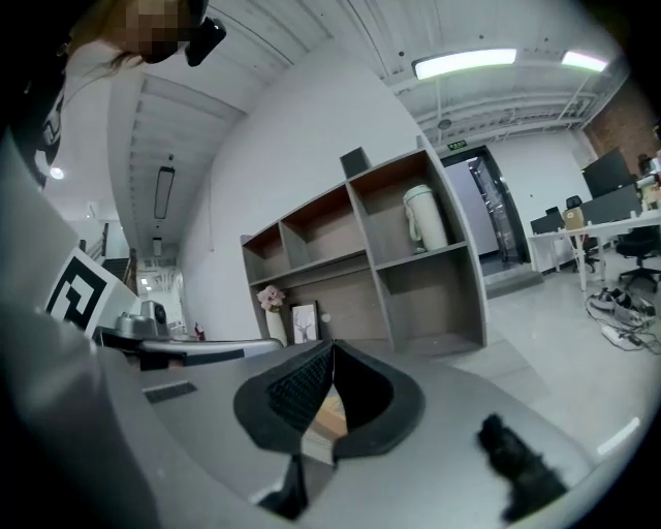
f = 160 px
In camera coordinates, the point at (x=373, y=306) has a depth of 0.56 m.
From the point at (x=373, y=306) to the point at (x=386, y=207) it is 0.36 m.
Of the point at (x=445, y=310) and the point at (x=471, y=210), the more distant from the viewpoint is the point at (x=471, y=210).
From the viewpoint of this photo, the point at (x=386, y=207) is 0.52 m away.
